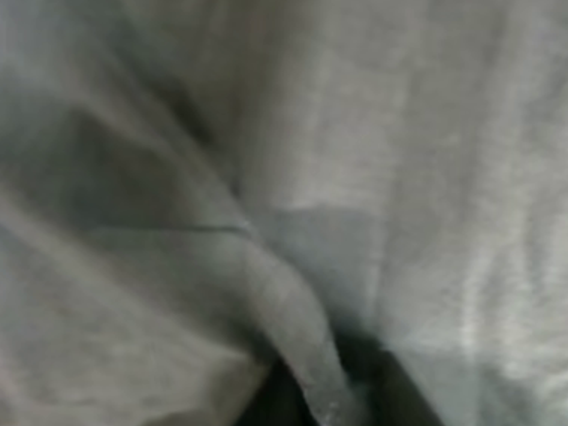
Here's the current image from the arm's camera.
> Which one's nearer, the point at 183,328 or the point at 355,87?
Between the point at 355,87 and the point at 183,328, the nearer to the camera turns out to be the point at 355,87.
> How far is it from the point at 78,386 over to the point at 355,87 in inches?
Measured point to point, the point at 78,386 and the point at 355,87 are 4.0 in apart.
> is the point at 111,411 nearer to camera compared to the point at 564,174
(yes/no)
no
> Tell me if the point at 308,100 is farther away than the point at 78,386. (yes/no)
no
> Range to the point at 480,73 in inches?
The camera is separated from the point at 480,73 by 2.5 in.
